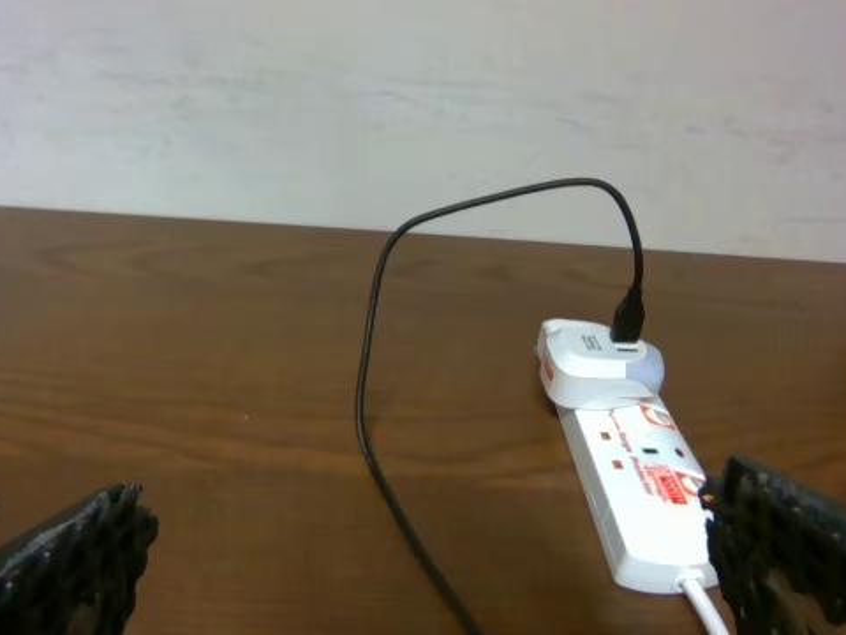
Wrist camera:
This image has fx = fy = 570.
[request] Should the hand be moved left or right to match up with the black plug at (628, 323)?
[reply] It's right for the black plug at (628, 323).
[request] Range to the black plug at (628, 323) (cm)?
[reply] Looks like 33.9 cm.
